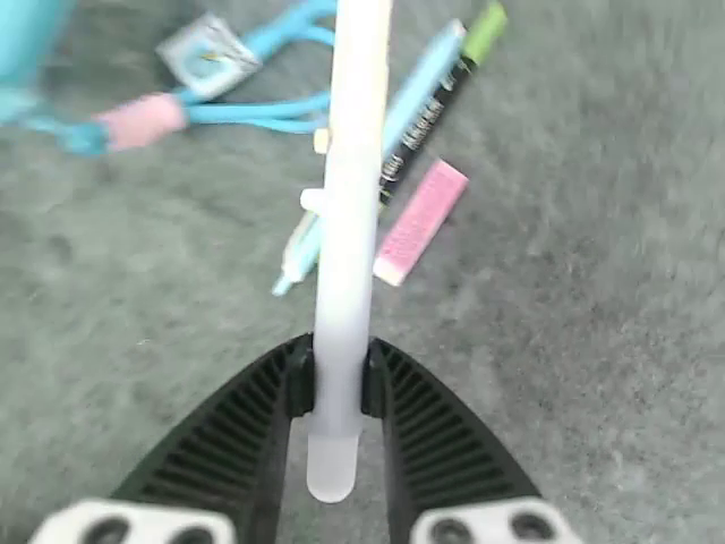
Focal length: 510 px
Scanning the photo from the right edge inward, does the pink eraser at column 436, row 195 show up later than the small tag at column 205, row 56?
no
Seen through the back of a slide of this image, which side holds the small tag at column 205, row 56, right or left?
right
